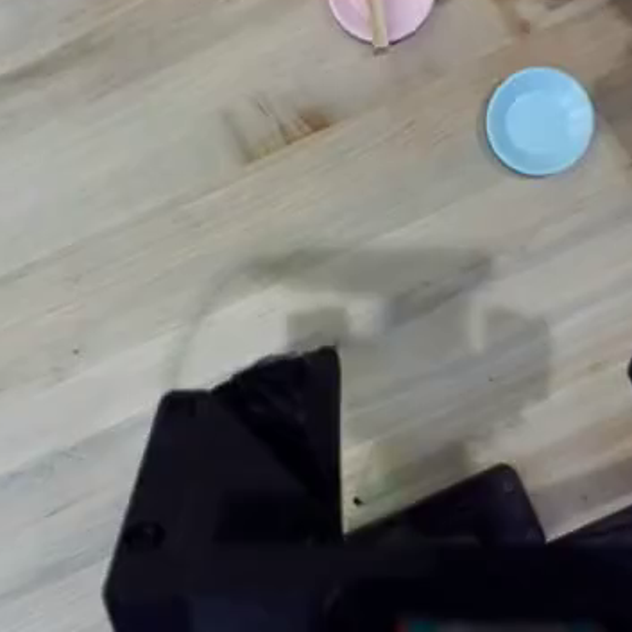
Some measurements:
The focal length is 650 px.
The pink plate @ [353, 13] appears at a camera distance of 0.483 m.
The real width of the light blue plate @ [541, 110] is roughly 0.080 m.
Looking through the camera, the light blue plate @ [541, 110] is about 0.487 m away.
